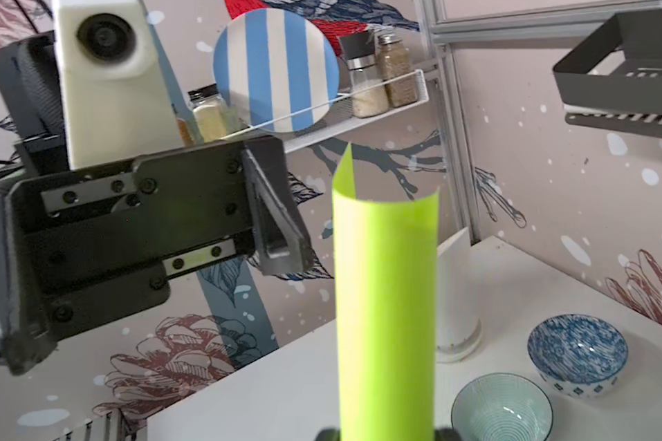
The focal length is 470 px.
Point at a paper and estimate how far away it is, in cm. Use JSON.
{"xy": [383, 233], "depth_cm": 7.1}
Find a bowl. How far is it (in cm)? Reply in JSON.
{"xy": [577, 346], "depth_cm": 63.5}
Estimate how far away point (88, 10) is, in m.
0.183
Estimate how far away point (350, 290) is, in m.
0.074
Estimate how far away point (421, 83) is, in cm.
79.6
